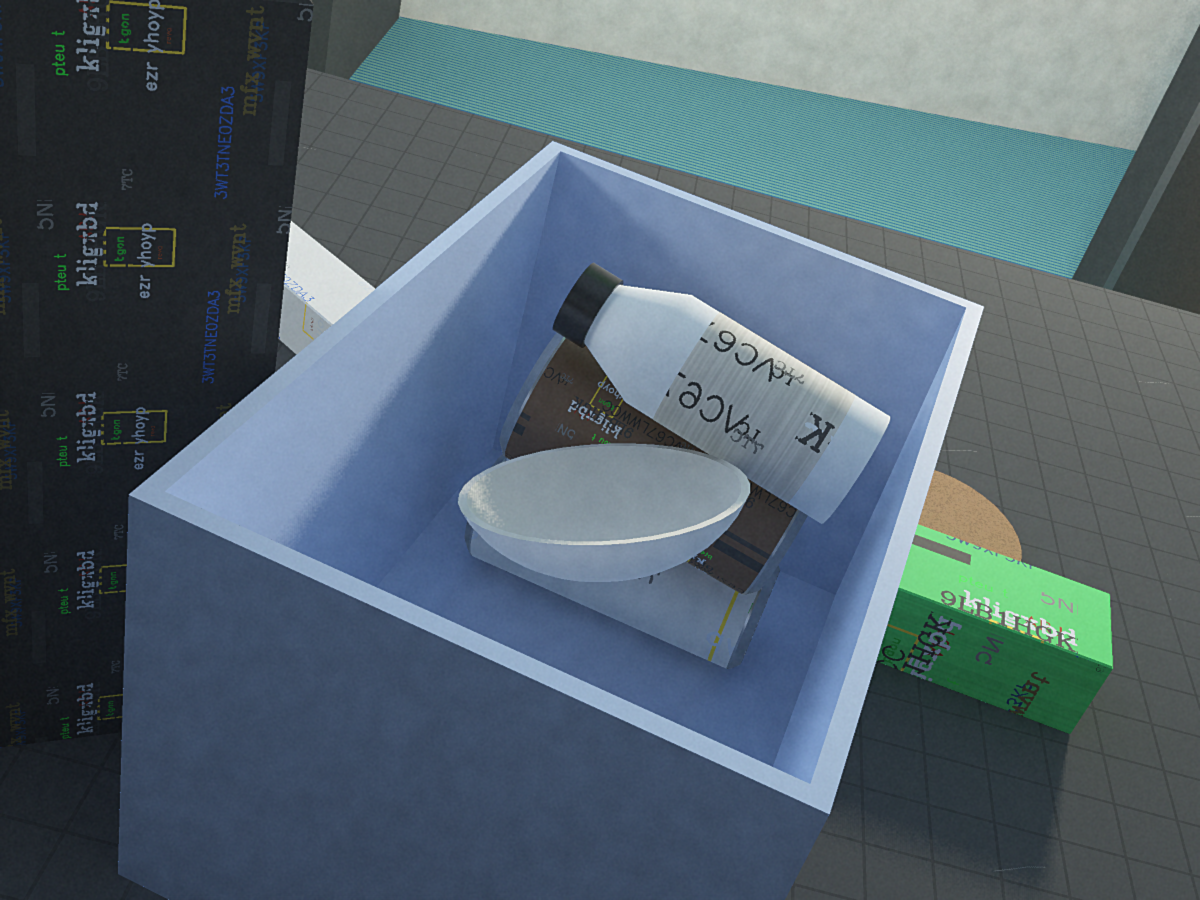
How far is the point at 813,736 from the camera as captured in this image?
39.7cm

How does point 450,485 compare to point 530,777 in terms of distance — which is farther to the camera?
point 450,485

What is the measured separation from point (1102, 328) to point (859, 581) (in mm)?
557

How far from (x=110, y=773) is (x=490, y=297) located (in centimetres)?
24.2

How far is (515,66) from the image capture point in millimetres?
3403

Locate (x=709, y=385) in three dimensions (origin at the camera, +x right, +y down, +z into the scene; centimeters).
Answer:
(3.9, -2.3, 48.8)

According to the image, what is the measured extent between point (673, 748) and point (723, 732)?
0.24 m

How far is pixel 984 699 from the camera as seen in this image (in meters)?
0.63

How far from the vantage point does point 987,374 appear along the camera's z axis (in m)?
0.88

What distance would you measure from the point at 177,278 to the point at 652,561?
0.561 feet

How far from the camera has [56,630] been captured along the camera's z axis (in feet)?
1.52

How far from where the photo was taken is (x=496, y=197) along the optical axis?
546 millimetres

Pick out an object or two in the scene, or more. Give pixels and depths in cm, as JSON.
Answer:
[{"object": "bowl", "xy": [604, 508], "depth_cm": 51.5}]

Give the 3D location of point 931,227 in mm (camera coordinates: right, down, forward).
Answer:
(783, -526, 3205)

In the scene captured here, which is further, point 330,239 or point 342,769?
point 330,239

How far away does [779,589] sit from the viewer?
656mm

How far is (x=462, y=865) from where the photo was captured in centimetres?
39.2

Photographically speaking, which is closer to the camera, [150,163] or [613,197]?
[150,163]
